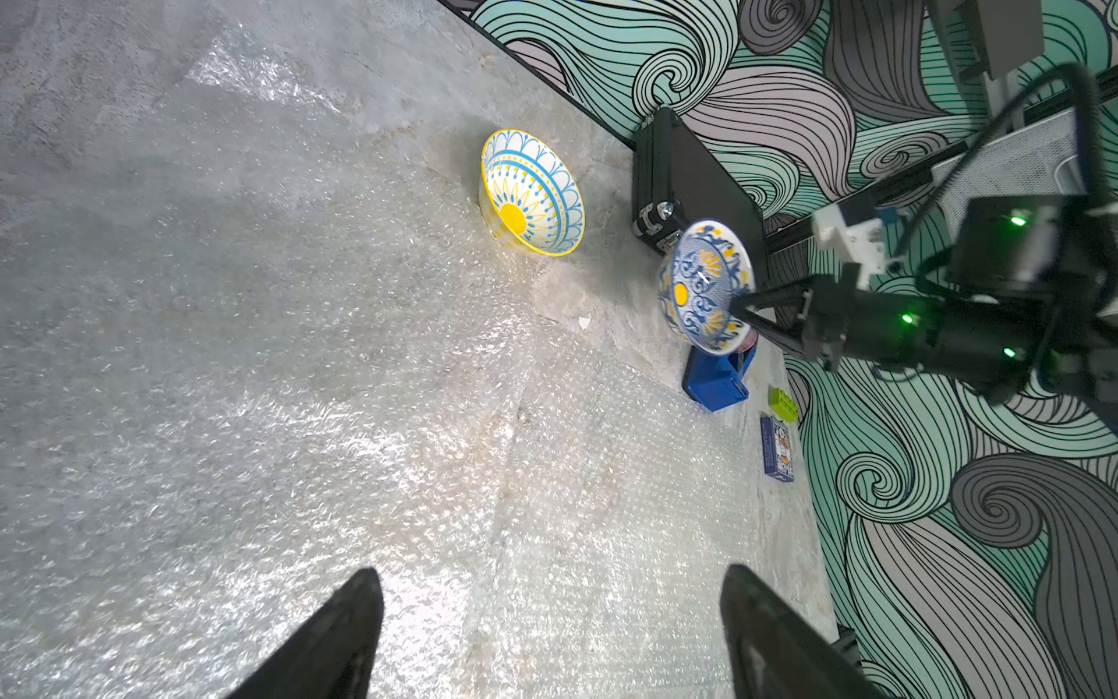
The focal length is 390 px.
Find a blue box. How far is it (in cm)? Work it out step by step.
Pixel: (774, 430)
Edges: (774, 418), (779, 479)
Span in the image = sqrt((779 - 774)^2 + (479 - 418)^2) = 61 px
Physical span: about 9.6 cm
Distance = focal length * physical span / span in the image = 390 * 9.6 / 61 = 61.4 cm
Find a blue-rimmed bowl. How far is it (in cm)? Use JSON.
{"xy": [704, 270], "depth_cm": 40.7}
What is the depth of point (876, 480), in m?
0.704
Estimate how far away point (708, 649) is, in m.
0.440
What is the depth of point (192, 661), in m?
0.205
